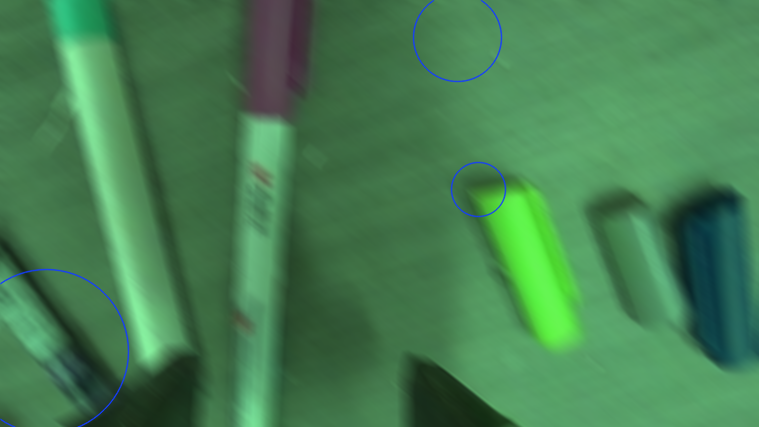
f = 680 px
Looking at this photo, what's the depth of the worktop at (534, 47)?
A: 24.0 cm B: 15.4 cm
B

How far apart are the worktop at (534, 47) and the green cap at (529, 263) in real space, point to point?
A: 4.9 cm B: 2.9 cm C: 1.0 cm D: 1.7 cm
A

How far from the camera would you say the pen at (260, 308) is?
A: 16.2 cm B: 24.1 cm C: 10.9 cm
A

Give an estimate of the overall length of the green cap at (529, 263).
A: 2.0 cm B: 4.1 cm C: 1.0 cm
B

